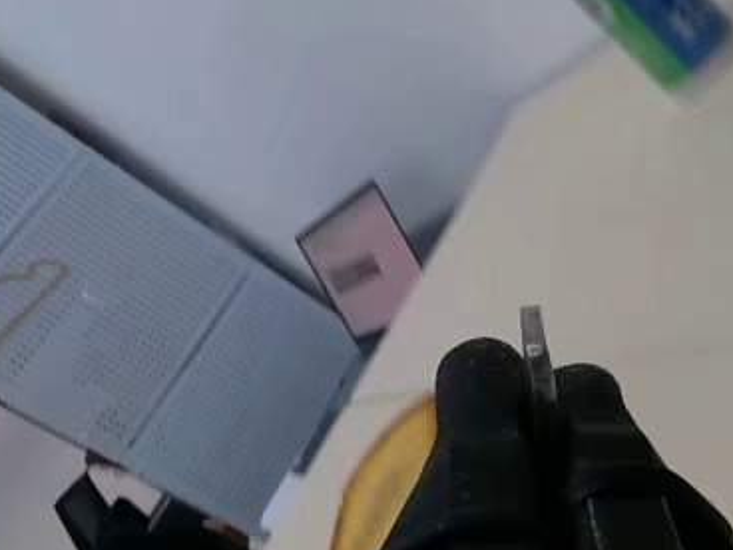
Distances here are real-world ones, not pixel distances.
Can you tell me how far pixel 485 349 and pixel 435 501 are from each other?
31mm

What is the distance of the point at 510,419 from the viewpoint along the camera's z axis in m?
0.08

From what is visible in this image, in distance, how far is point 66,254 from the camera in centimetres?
143.0

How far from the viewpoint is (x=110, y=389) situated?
1437mm

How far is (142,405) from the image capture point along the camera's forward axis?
1451 millimetres

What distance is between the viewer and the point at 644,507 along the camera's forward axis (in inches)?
2.52

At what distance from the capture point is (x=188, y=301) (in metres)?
1.49

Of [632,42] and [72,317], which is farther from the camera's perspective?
[72,317]

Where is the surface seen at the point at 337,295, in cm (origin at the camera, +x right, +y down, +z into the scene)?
(-4.5, 3.6, 131.5)

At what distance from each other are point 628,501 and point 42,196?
1.48 meters

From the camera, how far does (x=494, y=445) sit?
7.5 cm

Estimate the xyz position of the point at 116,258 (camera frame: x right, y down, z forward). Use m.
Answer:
(-0.441, -0.027, 1.456)

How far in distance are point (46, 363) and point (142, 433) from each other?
0.20 meters

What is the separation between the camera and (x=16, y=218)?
1408 mm

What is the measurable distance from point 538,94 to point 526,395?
720 mm

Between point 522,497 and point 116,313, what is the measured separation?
1459 millimetres

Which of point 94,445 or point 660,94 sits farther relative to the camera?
point 94,445

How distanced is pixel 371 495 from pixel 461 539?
15.76 inches

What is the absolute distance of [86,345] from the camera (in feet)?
4.70

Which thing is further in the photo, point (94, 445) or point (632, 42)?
point (94, 445)

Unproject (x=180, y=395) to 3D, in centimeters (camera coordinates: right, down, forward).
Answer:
(-33.9, 22.3, 147.2)
